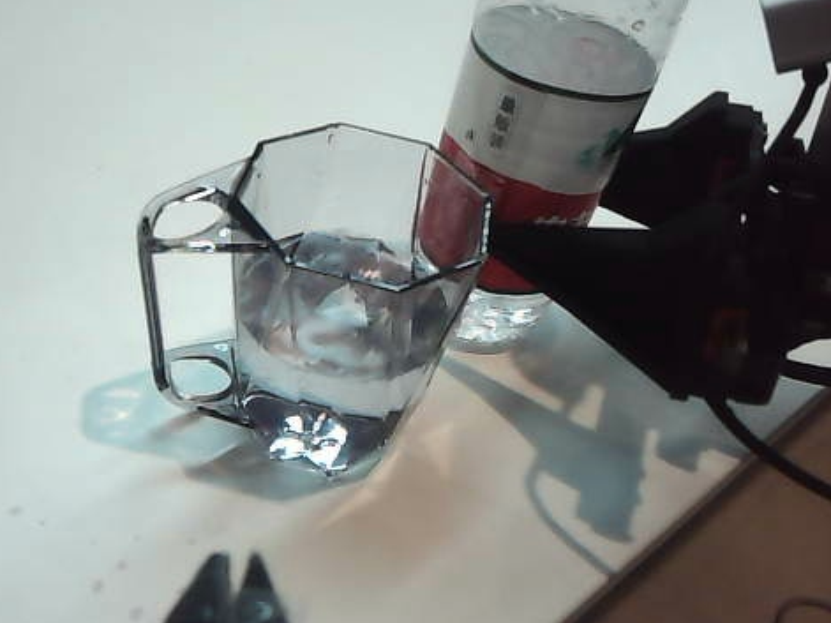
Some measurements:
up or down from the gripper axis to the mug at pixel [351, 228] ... down
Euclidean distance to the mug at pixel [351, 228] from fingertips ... 200 mm
